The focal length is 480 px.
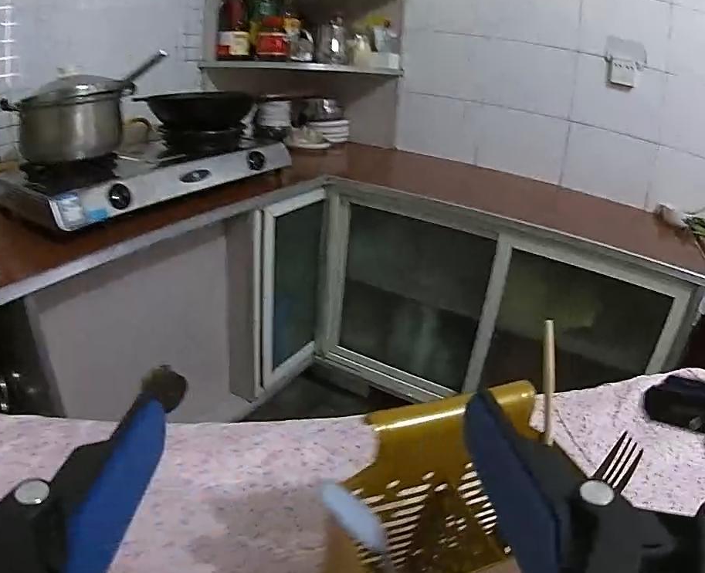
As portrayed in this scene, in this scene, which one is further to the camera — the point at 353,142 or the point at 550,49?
the point at 353,142

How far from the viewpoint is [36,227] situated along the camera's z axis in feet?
2.65

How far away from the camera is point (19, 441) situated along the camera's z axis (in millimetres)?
355

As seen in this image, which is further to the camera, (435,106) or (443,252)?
(435,106)

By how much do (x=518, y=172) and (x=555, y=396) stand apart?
1.28 metres

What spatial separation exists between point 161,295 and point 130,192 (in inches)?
10.42

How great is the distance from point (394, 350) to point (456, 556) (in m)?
1.26

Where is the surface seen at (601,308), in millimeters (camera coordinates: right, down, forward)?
(646, 61, 1114)

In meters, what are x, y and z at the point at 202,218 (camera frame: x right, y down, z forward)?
(-0.312, -0.143, 0.954)

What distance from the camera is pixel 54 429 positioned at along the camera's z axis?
38.4 centimetres

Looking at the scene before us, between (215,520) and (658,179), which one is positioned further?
(658,179)

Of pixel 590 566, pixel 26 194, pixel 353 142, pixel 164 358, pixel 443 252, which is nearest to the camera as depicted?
pixel 590 566

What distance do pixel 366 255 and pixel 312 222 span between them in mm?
195

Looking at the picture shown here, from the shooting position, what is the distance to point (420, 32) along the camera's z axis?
1.59 m

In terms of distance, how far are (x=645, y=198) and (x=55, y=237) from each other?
172.3 cm

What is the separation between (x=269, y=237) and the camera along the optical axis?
1.19 metres

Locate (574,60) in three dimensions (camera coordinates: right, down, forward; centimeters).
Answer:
(77.4, -75.3, 136.3)

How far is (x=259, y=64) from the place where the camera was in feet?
4.79

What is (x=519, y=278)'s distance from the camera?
118.9 centimetres

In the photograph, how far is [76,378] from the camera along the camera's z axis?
833 millimetres

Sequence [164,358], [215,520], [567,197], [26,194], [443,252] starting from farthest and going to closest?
1. [567,197]
2. [443,252]
3. [164,358]
4. [26,194]
5. [215,520]

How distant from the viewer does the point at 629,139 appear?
1.37 metres

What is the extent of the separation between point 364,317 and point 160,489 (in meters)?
1.19
